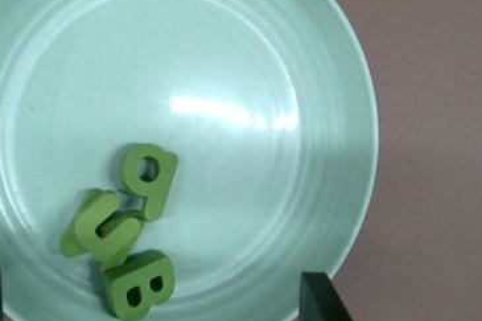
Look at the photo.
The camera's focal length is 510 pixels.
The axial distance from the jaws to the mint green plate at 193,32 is 8.9 centimeters.
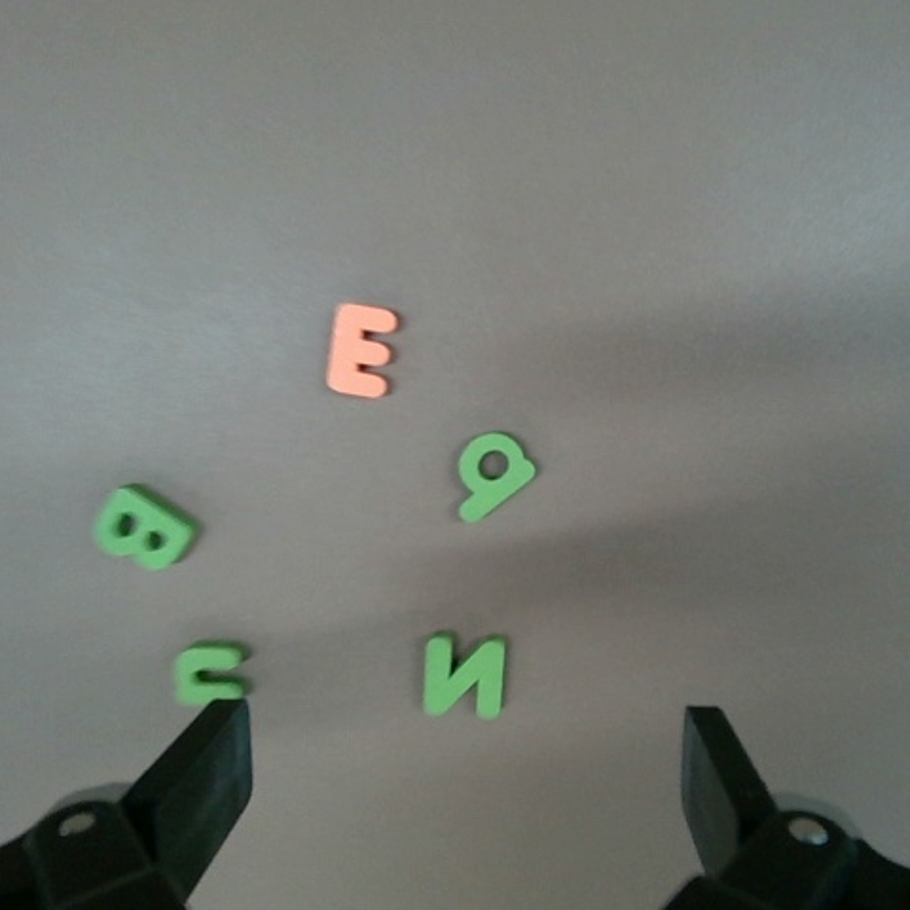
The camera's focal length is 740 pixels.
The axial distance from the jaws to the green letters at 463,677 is 11.7 centimeters.
